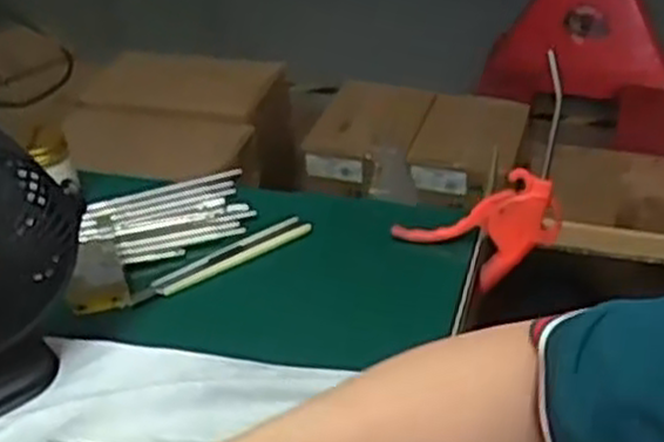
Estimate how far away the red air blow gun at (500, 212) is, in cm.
67.5
